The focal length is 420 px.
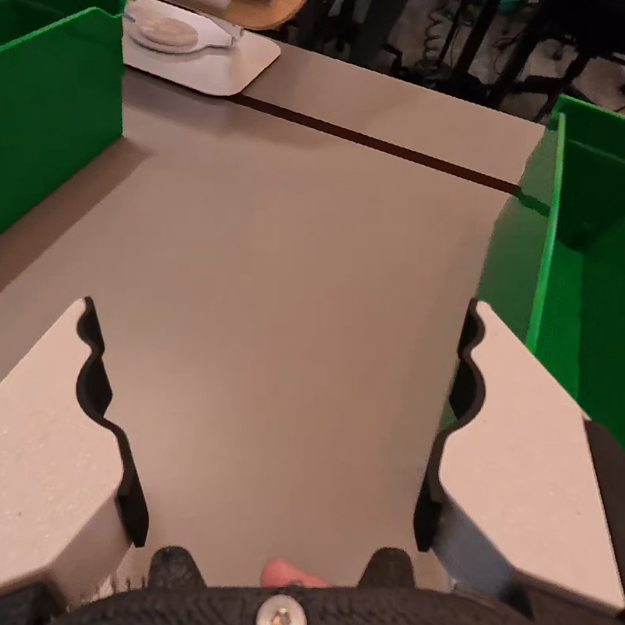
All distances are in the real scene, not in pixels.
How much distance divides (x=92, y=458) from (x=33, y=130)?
0.275 m

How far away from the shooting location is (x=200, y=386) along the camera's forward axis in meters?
0.237

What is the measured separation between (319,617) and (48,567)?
38 millimetres

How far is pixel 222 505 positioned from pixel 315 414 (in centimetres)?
7.1

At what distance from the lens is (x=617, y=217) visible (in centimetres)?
37.2

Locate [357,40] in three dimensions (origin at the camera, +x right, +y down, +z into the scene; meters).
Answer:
(0.176, -1.178, 1.926)

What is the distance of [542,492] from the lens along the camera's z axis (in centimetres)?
7.1

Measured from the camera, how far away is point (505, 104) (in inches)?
90.48

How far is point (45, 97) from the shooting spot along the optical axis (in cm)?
25.8

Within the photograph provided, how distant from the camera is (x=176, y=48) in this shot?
466mm

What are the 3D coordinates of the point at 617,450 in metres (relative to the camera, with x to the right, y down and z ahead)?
(0.054, 0.025, 0.080)

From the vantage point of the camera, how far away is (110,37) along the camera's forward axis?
0.964ft

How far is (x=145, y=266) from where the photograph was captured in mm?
282

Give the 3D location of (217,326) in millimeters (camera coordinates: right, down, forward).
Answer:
(-63, 10, 265)

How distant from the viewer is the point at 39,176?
0.925ft
